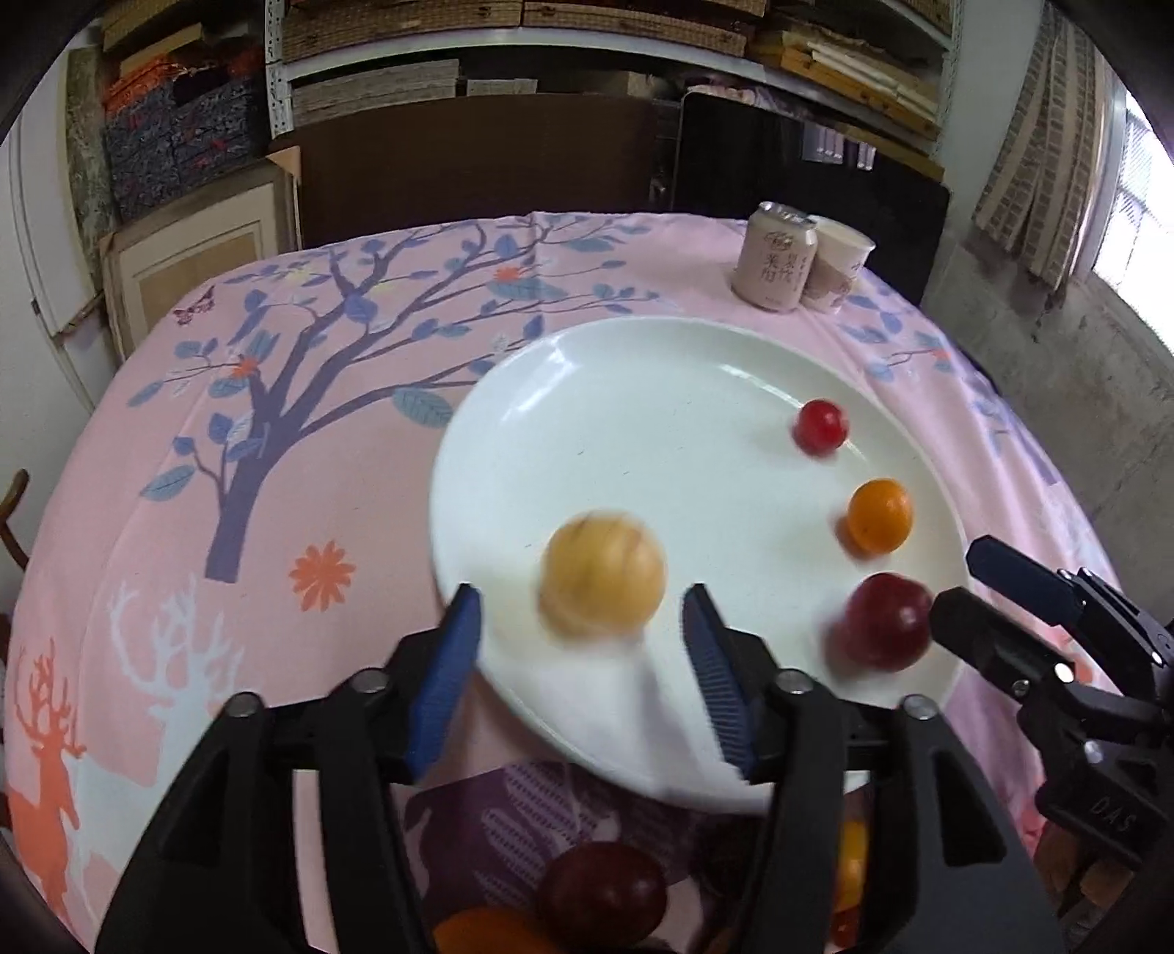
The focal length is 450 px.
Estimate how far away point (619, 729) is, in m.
0.128
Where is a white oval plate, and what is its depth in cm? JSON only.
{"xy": [654, 419], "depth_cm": 24.0}
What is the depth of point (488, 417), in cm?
19.4
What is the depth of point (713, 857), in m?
0.104
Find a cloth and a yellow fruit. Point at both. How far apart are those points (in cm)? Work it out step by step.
Cloth: pixel (234, 531), depth ~ 17.9 cm
Yellow fruit: pixel (601, 564), depth ~ 13.6 cm
Difference across the image ~ 18.1 cm
Depth difference = 17.9 - 13.6 = 4.3 cm
Distance = sqrt(difference across the image**2 + depth difference**2) = sqrt(18.1**2 + 4.3**2) = 18.6 cm
